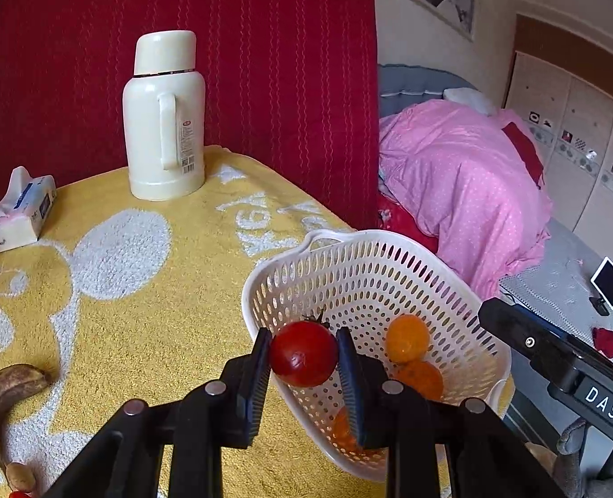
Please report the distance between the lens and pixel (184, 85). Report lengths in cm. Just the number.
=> 28.4
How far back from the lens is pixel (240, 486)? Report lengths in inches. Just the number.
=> 4.8
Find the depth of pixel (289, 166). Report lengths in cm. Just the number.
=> 91.0
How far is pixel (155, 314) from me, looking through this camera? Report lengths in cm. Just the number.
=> 21.3
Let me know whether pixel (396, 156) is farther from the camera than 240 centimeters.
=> no
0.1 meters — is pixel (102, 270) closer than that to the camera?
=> no
